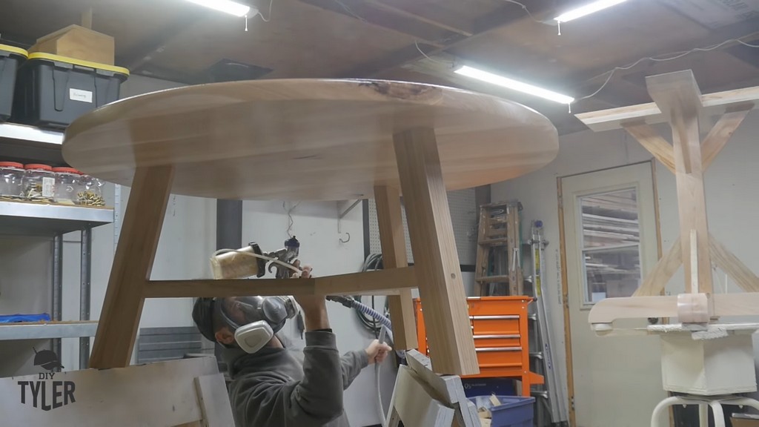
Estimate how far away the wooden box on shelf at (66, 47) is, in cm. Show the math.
Opposite edges: (28, 49), (114, 62)
Real size ≈ 39.3 cm
Size in pixels = √((114 - 28)² + (62 - 49)²) = 87 px
Focal length ≈ 620 px
Depth = focal length · real size / size in pixels = 620 · 39.3 / 87 = 280.1 cm
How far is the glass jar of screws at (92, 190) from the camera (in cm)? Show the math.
Opposite edges: (87, 175), (87, 206)
Real size ≈ 13.8 cm
Size in pixels = 206 - 175 = 31 px
Depth = focal length · real size / size in pixels = 620 · 13.8 / 31 = 276.0 cm
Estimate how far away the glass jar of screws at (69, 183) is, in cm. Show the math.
Opposite edges: (67, 167), (67, 205)
Real size ≈ 16.6 cm
Size in pixels = 205 - 167 = 38 px
Depth = focal length · real size / size in pixels = 620 · 16.6 / 38 = 270.8 cm
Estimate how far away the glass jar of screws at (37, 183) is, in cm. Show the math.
Opposite edges: (39, 163), (39, 202)
Real size ≈ 15.9 cm
Size in pixels = 202 - 163 = 39 px
Depth = focal length · real size / size in pixels = 620 · 15.9 / 39 = 252.8 cm
